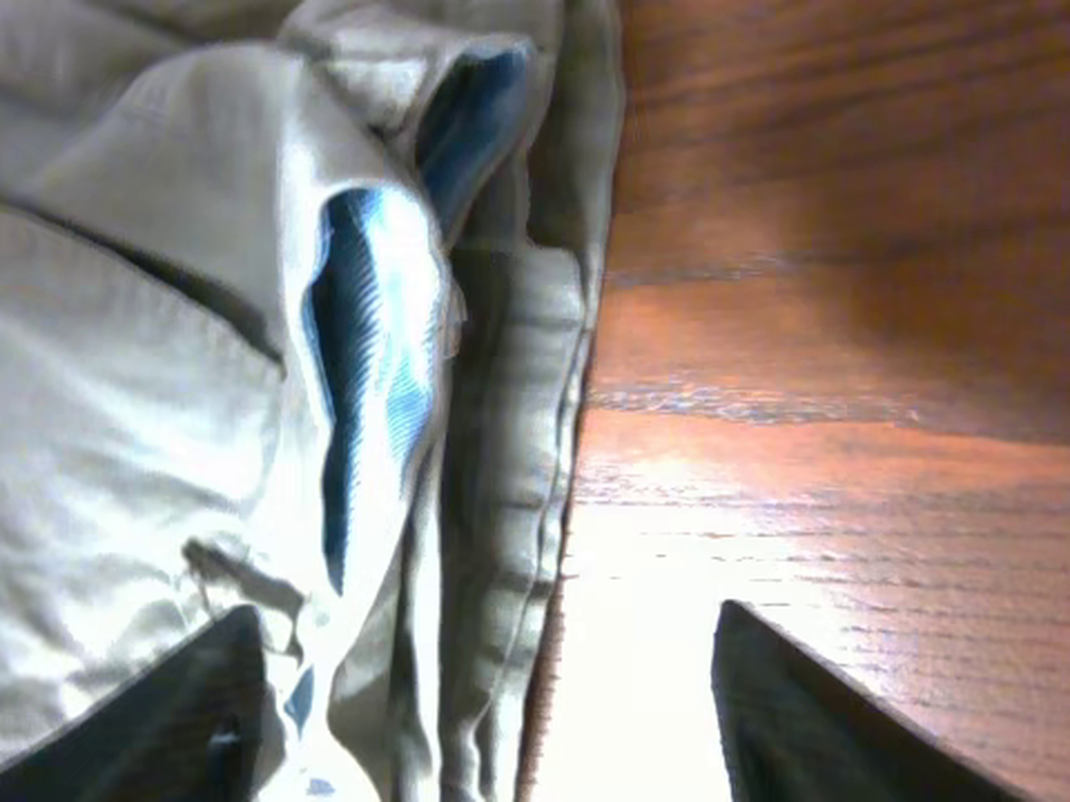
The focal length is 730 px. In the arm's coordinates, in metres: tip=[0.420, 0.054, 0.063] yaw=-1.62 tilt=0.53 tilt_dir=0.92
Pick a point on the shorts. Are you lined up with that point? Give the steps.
Shorts: pixel (70, 382)
Spot straight below the gripper: (631, 515)
Error right in the picture ≈ -0.165 m
Error up in the picture ≈ 0.022 m
Picture right, in the arm's axes = (cos(yaw), sin(yaw)) = (cos(-1.62), sin(-1.62)) = (-0.049, -0.999)
Picture up, in the arm's axes = (-sin(yaw), cos(yaw)) = (0.999, -0.049)
Move = error right · picture right + error up · picture up = -0.165 · (-0.049, -0.999) + 0.022 · (0.999, -0.049) = (0.030, 0.164) m
Target = tip + move = (0.420, 0.054) + (0.030, 0.164) = (0.450, 0.218) m
Length of the move = √(0.030² + 0.164²) = 0.167 m
Lined up (within 0.02 m)? 0.167 ≥ 0.02, so no
